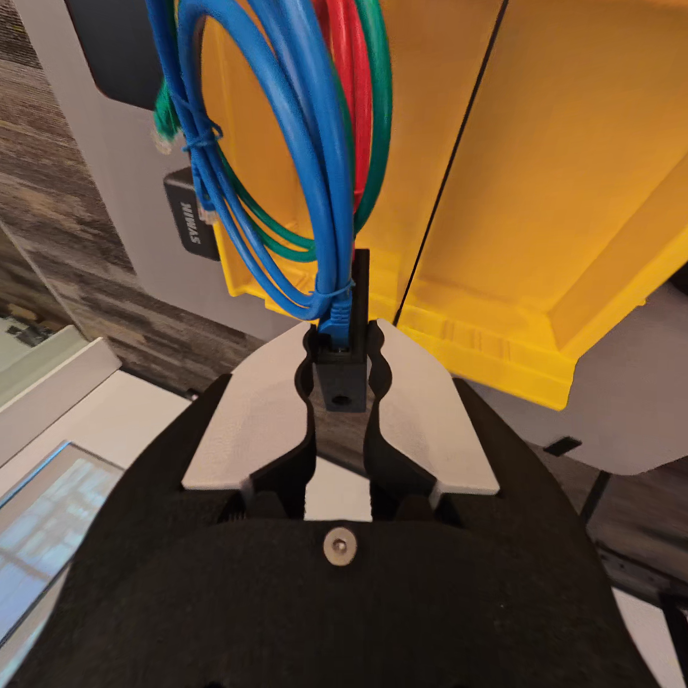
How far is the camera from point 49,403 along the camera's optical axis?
2379 mm

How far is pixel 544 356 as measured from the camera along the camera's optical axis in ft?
0.770

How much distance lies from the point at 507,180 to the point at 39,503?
3337 mm

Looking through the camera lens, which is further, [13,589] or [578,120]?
[13,589]

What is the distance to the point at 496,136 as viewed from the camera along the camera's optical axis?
7.81 inches

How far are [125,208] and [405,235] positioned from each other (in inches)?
14.13

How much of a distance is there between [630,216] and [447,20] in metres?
0.175

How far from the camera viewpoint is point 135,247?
41.2 cm

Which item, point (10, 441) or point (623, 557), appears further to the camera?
point (10, 441)

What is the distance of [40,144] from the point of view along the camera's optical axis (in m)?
1.310

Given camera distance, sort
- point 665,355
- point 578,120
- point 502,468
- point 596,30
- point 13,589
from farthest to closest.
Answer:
point 13,589 > point 665,355 > point 578,120 > point 596,30 > point 502,468

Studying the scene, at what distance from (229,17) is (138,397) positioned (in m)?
3.297

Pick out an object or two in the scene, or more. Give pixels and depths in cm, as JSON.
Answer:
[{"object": "yellow bin", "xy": [521, 260], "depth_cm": 24.5}, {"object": "black switch", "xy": [344, 376], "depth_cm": 13.4}, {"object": "small black box", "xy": [191, 216], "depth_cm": 26.2}]

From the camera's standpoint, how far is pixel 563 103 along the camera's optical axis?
0.178m

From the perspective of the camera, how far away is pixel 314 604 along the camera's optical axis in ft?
0.140

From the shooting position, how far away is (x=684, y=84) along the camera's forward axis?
0.515 ft

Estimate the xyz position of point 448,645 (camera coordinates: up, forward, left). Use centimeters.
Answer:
(-4.1, 4.0, -1.4)

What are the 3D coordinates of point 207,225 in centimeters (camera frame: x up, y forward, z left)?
(10.8, 26.3, 12.5)
